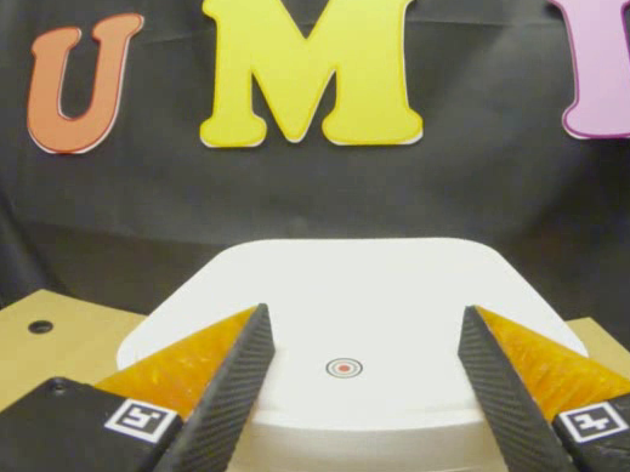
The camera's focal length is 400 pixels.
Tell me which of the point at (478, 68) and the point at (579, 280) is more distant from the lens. The point at (579, 280)
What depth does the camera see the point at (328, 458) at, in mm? 120 millimetres
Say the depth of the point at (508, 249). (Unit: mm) 546 millimetres
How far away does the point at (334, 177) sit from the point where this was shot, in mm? 575 millimetres
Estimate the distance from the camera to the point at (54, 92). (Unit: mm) 612 millimetres
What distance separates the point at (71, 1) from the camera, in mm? 559 millimetres
